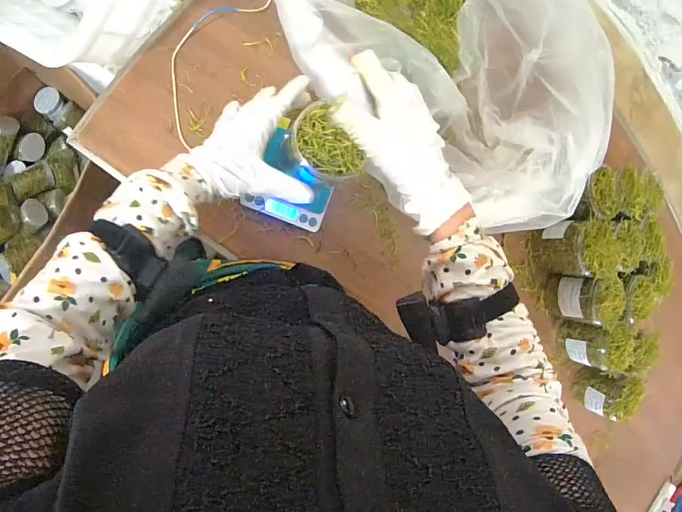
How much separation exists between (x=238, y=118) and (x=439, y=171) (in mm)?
213

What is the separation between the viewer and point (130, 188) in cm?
32.7

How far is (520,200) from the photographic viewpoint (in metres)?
0.506

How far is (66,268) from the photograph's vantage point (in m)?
0.262

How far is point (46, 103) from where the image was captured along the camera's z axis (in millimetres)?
927

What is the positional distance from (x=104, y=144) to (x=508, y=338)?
0.496 m

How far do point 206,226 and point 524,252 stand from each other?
0.492m

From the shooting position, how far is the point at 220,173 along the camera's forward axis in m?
0.366

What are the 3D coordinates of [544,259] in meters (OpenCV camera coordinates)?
(0.334, 0.002, 0.621)

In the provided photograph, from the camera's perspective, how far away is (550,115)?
486mm

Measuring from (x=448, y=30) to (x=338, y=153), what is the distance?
352 mm

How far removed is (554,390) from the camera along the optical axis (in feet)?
1.071

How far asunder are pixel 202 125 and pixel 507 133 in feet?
1.306

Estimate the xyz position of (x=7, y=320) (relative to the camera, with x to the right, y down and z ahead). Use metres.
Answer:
(-0.219, 0.041, 0.208)

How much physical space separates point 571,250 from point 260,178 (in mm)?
461

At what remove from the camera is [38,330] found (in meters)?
0.224

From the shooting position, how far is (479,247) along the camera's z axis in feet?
1.150

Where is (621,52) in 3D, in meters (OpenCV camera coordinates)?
(0.557, -0.393, 0.599)
